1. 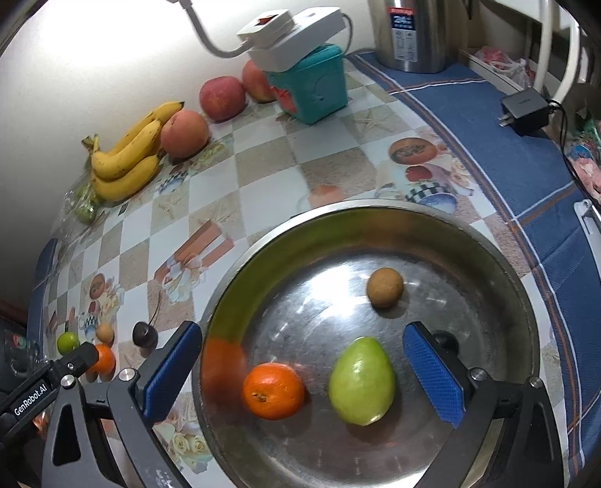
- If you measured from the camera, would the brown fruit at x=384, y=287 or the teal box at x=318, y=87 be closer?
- the brown fruit
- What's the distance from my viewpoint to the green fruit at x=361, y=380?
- 11.2 centimetres
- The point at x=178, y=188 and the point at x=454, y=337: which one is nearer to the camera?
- the point at x=454, y=337
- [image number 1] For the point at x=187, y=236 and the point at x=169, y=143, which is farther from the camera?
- the point at x=169, y=143
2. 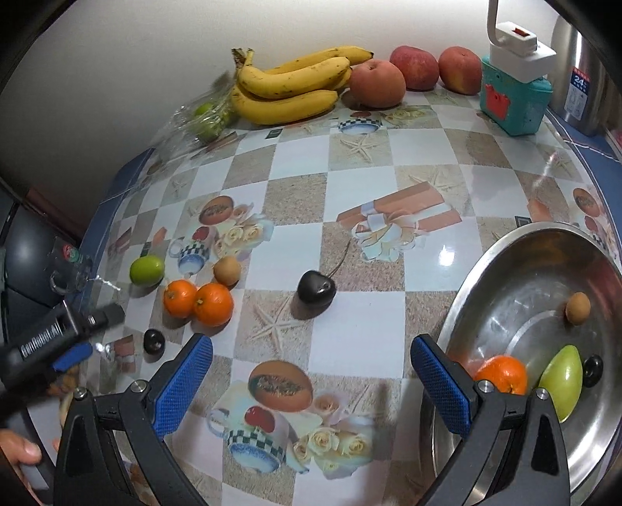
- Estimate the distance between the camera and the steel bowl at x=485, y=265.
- 11.8 centimetres
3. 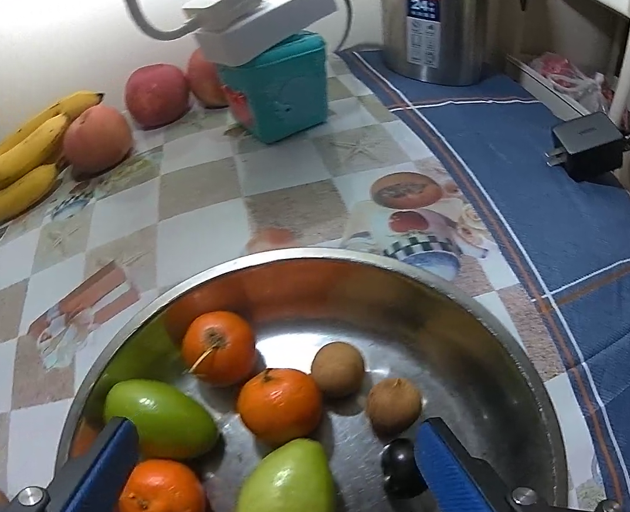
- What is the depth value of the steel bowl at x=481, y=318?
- 15.3 centimetres
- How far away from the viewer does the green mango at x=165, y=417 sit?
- 13.6 centimetres
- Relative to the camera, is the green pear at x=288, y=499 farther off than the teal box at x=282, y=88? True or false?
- false
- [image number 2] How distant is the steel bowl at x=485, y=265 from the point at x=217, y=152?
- 36.0 centimetres
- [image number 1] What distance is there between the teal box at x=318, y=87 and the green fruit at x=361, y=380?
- 27.3 centimetres
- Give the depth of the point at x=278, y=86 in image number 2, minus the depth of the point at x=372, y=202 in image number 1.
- 8.5 centimetres
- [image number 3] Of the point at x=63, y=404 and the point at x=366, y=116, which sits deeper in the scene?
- the point at x=366, y=116
